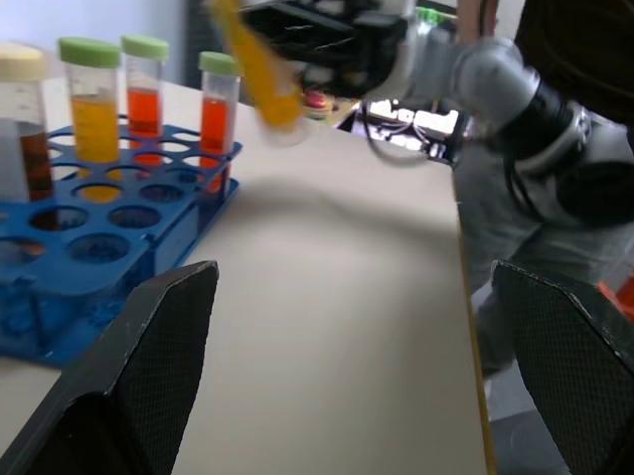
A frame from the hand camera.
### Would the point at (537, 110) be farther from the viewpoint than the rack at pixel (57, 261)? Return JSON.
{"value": true}

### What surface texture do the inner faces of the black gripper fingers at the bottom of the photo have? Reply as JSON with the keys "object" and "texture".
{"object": "black gripper fingers", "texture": "fine textured grid"}

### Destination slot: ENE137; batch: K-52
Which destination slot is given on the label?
Slot ENE137

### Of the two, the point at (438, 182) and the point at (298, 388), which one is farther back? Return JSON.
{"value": "point at (438, 182)"}

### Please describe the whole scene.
A blue rack holding capped tubes of colored liquid sits on a pale tabletop at the left. Across the table, a grey and black robot arm holds a blurred yellow-orange tube. Two black gripper fingers frame the view at the bottom, and the background is cluttered and out of focus.

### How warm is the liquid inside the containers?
The photo can't show the temperature of the liquid, so I can't tell.

